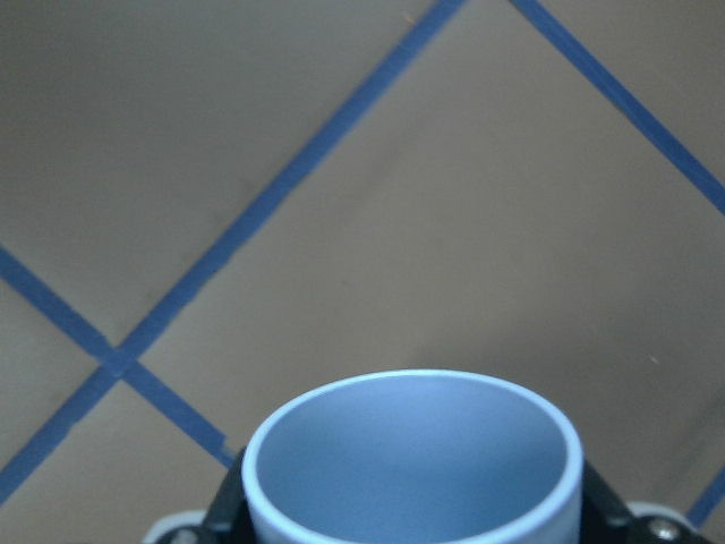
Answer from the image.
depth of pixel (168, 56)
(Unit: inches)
about 8.7 inches
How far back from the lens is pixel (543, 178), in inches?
about 9.4 inches
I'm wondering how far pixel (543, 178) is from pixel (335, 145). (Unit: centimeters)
about 9.5 centimeters
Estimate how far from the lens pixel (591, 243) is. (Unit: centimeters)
about 24.1 centimeters
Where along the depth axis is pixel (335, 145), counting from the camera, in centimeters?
about 22.8 centimeters
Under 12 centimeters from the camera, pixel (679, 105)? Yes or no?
no
